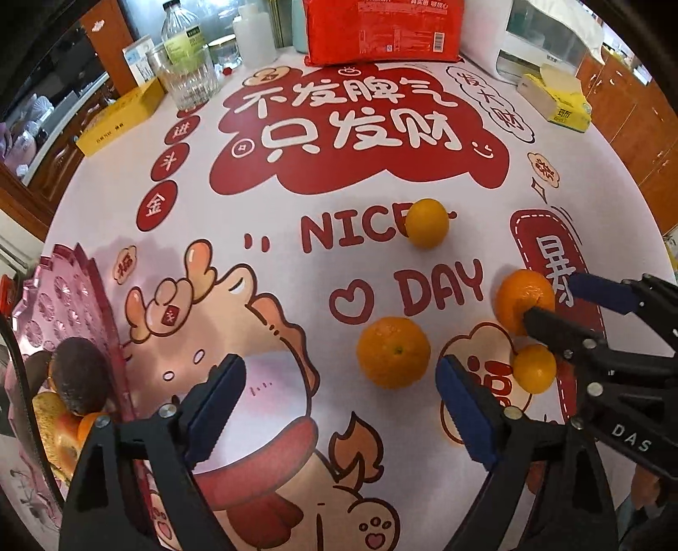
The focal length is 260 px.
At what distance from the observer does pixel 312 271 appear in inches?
6.99

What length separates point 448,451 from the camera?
0.13m

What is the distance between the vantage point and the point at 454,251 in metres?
0.18

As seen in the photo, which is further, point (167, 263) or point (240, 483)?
point (167, 263)

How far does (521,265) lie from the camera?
17.5 centimetres

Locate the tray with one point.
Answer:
(63, 305)

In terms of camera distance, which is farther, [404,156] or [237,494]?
[404,156]

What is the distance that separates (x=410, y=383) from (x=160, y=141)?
39.2 cm

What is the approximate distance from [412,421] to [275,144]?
262 mm

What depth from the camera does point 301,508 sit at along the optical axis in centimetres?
12.3

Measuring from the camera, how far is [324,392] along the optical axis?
15.1 centimetres

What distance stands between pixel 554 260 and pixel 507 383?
0.409 ft

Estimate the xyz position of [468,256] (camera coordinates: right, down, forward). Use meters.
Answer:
(0.098, -0.023, 0.178)

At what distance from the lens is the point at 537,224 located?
0.19m

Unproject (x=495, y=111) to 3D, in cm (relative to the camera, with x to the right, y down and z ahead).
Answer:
(22.3, -24.8, 25.3)

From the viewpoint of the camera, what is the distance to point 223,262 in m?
0.18

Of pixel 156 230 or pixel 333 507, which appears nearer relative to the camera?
pixel 333 507

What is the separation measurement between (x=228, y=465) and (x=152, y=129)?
43.8cm

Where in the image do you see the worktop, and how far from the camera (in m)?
(551, 203), 0.197 m
